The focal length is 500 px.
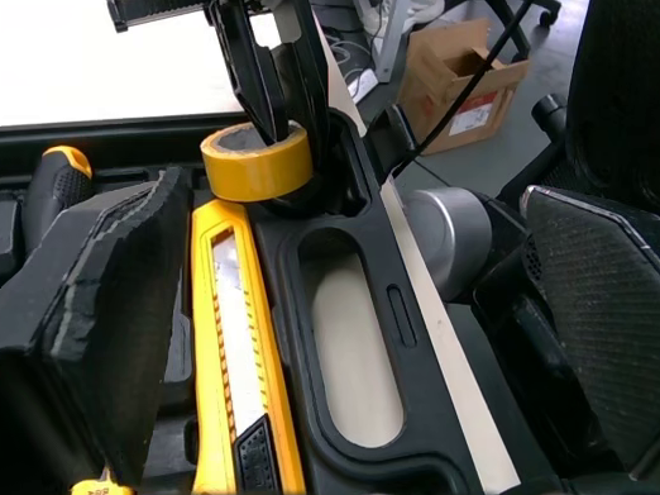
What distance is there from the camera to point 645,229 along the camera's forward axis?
71mm

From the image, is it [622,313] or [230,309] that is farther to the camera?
[230,309]

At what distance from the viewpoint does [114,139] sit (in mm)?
248

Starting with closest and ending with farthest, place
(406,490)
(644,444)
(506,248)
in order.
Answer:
(644,444) → (406,490) → (506,248)

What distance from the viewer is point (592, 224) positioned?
0.259 feet

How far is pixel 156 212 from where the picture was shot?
75 mm

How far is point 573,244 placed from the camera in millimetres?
85

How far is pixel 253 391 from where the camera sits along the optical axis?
17.7 centimetres

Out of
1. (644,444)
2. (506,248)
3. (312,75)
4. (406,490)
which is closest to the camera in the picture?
(644,444)

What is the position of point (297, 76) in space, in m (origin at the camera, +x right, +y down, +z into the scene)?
(-0.015, -0.079, 0.227)

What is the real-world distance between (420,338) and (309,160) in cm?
9.5

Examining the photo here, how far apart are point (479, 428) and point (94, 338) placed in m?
0.16

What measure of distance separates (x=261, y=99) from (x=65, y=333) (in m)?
0.18

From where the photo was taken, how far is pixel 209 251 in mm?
213

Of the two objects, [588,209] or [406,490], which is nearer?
[588,209]

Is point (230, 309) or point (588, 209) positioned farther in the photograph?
point (230, 309)

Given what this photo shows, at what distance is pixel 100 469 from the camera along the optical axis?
0.215 feet

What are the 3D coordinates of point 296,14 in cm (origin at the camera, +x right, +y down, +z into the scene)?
(-1.5, -10.6, 22.1)

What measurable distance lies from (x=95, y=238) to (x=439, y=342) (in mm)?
167

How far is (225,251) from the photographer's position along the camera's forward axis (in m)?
0.22

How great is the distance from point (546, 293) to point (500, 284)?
0.985 feet

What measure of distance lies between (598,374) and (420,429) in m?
0.10

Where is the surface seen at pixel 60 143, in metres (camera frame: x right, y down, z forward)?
(-0.135, -0.052, 0.243)
